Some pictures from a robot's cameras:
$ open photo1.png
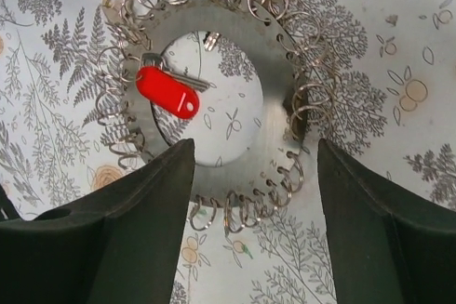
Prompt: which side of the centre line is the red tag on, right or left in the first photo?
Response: left

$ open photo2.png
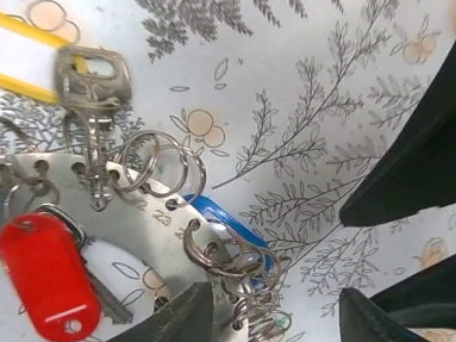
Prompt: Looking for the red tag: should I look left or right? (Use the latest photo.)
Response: left

